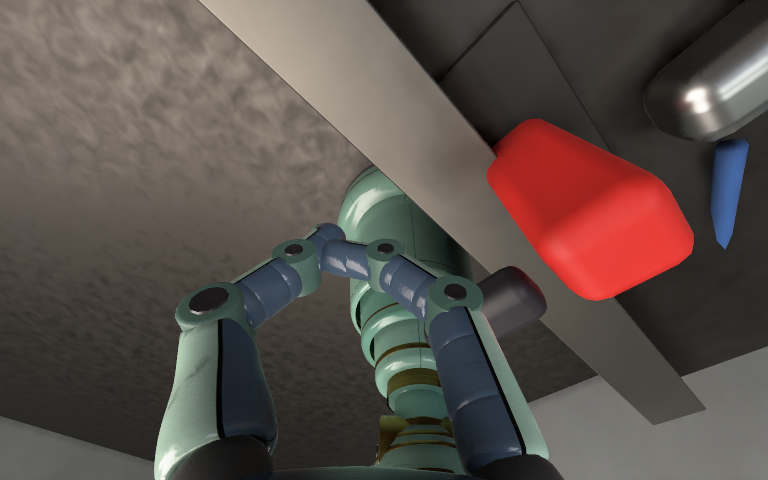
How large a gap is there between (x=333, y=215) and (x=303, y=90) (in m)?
0.949

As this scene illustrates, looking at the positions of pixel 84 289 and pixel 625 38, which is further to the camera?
pixel 84 289

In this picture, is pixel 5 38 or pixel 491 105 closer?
pixel 491 105

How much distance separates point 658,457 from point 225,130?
7.206ft

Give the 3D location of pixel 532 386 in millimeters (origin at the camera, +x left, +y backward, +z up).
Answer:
(-873, -1711, -862)

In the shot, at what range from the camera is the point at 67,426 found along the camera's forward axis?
214.4 cm

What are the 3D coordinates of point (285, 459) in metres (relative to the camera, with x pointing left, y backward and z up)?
(0.807, -2.384, -1.799)

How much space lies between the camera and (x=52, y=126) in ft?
3.100

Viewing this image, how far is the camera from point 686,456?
1.231m

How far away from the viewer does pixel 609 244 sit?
4.35 inches

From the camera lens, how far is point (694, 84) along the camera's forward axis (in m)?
0.160

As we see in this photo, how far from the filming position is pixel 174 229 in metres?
1.156

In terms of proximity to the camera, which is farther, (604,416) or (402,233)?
(604,416)

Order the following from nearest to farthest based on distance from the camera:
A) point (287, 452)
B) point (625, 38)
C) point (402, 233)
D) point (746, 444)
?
point (625, 38)
point (402, 233)
point (746, 444)
point (287, 452)

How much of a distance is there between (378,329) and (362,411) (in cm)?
165.1

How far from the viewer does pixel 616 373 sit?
311mm

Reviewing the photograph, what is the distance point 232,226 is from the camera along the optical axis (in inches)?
44.96

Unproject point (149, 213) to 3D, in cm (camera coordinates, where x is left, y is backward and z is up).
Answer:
(90.1, -111.8, 10.2)

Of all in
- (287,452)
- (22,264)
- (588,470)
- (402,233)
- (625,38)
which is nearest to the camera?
(625,38)

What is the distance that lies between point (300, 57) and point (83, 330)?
2.124 metres

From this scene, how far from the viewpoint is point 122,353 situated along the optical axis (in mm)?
1625

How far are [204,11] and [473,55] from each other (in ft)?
3.064

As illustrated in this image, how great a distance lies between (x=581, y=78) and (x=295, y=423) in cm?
242.6
